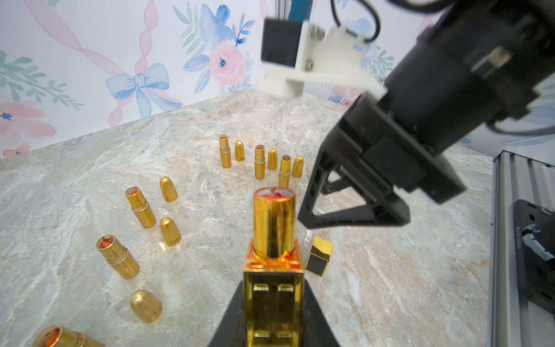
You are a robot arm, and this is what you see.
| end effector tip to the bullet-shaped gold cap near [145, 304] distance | 6.3 inches |
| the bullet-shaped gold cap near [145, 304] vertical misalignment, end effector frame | down: 3.7 inches |
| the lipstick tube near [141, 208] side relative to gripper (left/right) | left |
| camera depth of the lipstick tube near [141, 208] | 10.0 inches |
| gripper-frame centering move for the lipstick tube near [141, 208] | left: 6.8 inches, down: 2.5 inches |
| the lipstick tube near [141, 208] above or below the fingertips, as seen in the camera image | above |
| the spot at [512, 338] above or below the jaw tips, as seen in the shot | below |
